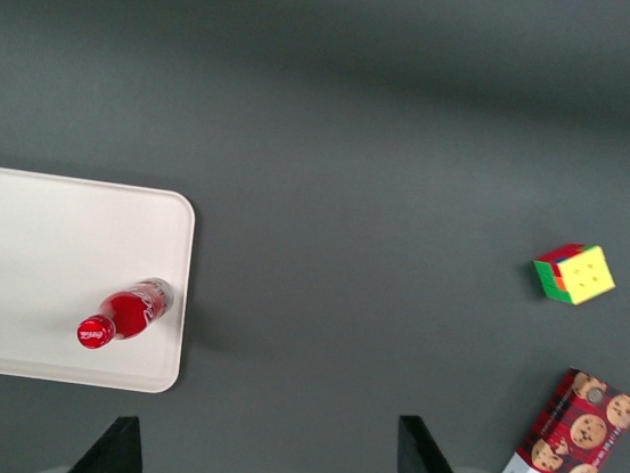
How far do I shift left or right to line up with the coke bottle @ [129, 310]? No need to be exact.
Left by 16 cm.
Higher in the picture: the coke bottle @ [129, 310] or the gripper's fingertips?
The coke bottle @ [129, 310].
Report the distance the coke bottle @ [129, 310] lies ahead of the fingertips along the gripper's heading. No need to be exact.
29 cm.
